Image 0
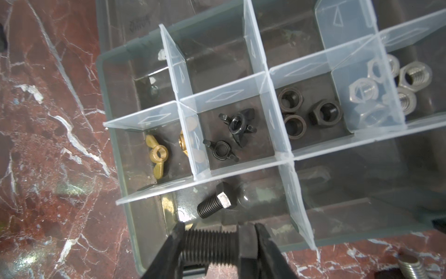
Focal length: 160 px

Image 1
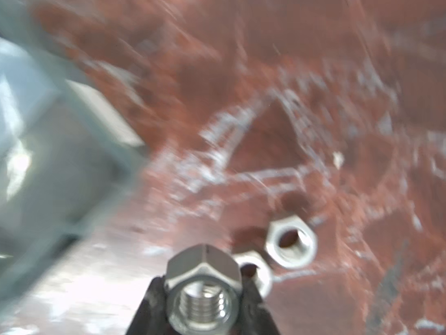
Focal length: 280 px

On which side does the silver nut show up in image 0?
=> Right.
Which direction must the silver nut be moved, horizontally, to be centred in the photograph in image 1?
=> Left.
